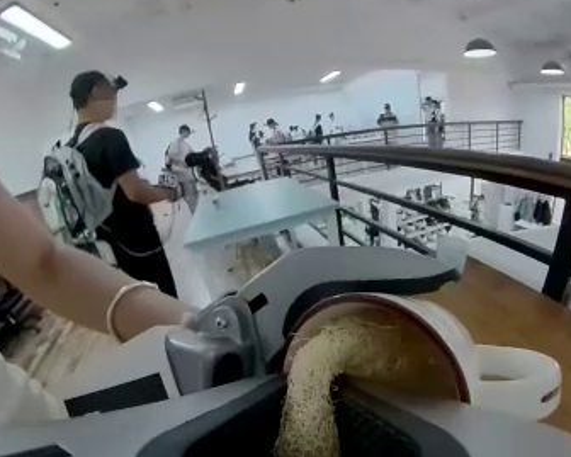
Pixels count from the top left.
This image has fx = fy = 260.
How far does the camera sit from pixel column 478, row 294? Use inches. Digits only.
19.1
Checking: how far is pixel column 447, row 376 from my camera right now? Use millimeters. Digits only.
64
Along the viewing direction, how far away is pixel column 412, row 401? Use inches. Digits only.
2.7
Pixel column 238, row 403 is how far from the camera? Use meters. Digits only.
0.071
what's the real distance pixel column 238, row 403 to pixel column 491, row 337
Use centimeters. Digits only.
52.6
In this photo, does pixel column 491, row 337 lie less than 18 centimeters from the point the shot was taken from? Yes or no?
no
